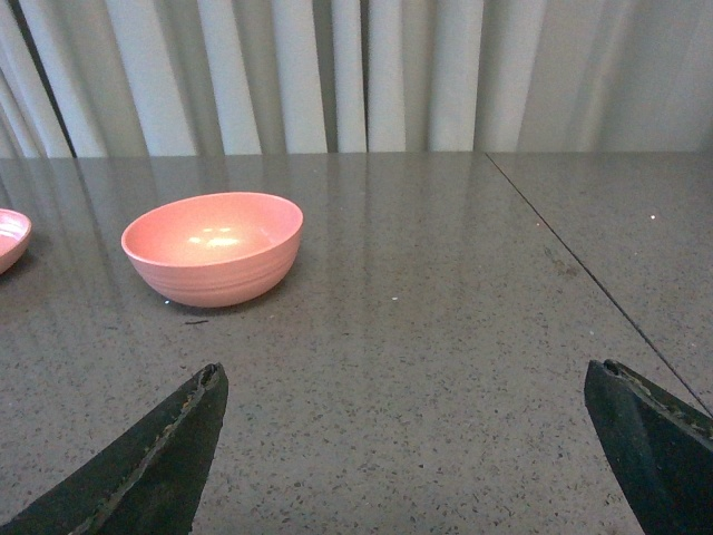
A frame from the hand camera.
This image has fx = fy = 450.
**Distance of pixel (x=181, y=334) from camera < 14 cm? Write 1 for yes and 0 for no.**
0

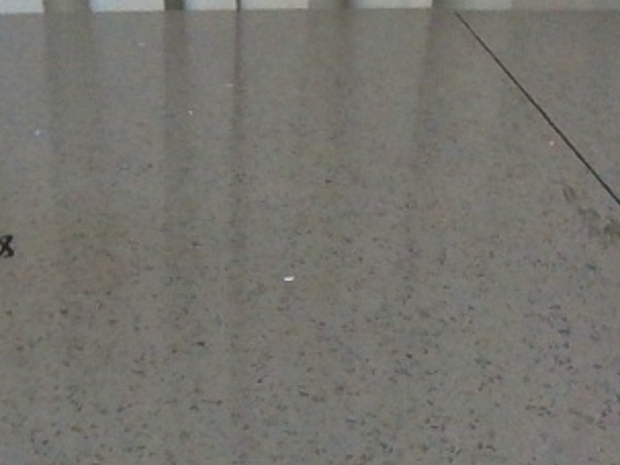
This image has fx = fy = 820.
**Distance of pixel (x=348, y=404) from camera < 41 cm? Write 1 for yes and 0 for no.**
1

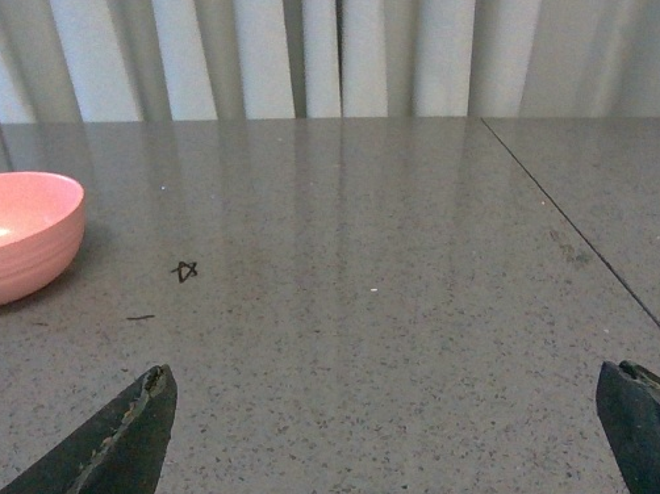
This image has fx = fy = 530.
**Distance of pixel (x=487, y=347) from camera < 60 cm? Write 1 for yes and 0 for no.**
1

